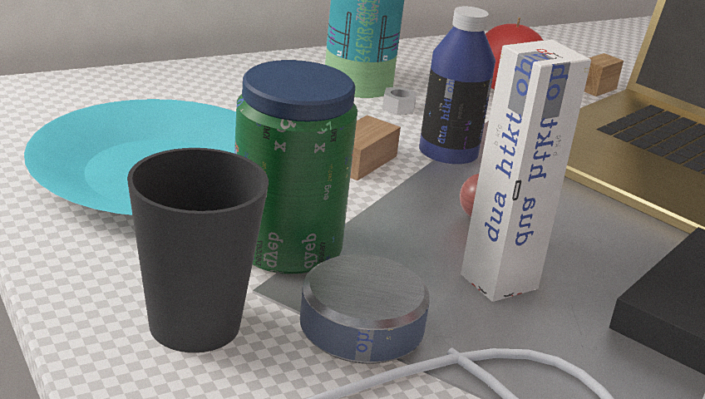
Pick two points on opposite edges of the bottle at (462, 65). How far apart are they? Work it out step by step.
Physical span ≈ 14.3 cm
Endpoints: (447, 163), (471, 7)
Span in pixels = √((471 − 447)² + (163 − 7)²) = 158 px
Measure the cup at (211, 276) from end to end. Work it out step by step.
Physical span ≈ 13.0 cm
Endpoints: (192, 147), (222, 346)
Span in pixels = √((222 − 192)² + (346 − 147)²) = 201 px
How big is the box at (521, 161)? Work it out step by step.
Physical span ≈ 19.0 cm
Endpoints: (490, 300), (550, 40)
Span in pixels = √((550 − 490)² + (300 − 40)²) = 267 px
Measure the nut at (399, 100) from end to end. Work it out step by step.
Physical span ≈ 3.1 cm
Endpoints: (383, 98), (414, 103)
Span in pixels = √((414 − 383)² + (103 − 98)²) = 31 px
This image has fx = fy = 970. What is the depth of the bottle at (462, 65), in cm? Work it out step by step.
Depth = focal length × physical span / span in pixels = 970 × 14.3 / 158 = 87.8 cm
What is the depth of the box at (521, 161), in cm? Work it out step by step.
Depth = focal length × physical span / span in pixels = 970 × 19.0 / 267 = 69.0 cm
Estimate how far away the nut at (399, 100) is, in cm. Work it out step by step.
Depth = focal length × physical span / span in pixels = 970 × 3.1 / 31 = 97.0 cm
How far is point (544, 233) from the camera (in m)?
0.696
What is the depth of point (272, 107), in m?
0.645
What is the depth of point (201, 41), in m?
1.112
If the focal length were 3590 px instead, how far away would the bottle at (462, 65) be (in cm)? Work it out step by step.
Depth = focal length × physical span / span in pixels = 3590 × 14.3 / 158 = 324.9 cm
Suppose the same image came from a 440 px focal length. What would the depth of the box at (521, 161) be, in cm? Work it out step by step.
Depth = focal length × physical span / span in pixels = 440 × 19.0 / 267 = 31.3 cm
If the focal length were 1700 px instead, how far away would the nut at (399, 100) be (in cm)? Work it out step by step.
Depth = focal length × physical span / span in pixels = 1700 × 3.1 / 31 = 170.0 cm
